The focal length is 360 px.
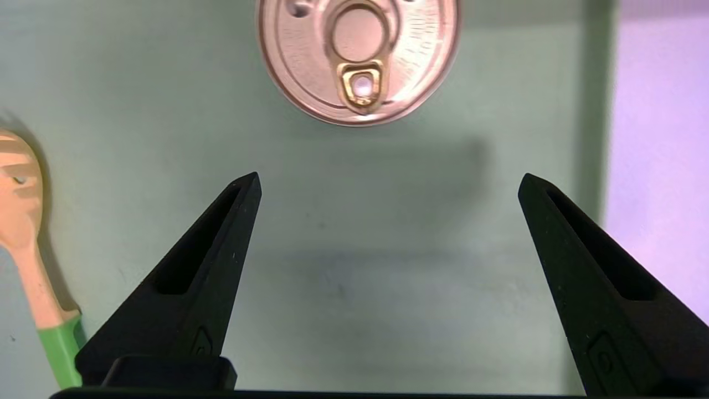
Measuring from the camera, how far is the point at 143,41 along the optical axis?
168 millimetres

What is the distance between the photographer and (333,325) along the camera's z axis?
179 millimetres

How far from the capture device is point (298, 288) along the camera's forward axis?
0.583 feet

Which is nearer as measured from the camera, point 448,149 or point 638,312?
point 638,312

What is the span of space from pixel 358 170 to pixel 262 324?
0.091 metres

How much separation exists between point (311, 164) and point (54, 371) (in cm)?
16.5

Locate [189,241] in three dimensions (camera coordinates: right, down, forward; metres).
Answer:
(-0.043, 0.010, 0.093)

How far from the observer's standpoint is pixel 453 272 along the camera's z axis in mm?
171

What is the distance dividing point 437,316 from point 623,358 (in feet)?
0.339

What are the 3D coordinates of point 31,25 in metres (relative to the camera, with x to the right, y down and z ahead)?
(-0.156, -0.085, 0.172)

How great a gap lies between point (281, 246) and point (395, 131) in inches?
3.03

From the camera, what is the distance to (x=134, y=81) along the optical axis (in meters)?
0.171

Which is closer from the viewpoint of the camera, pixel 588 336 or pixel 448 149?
pixel 588 336

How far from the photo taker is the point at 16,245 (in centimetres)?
16.8

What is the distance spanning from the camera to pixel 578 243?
0.306 feet

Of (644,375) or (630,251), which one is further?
(630,251)

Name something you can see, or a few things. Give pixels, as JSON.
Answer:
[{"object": "tin", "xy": [359, 59]}]

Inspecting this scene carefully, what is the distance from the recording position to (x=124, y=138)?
175 mm
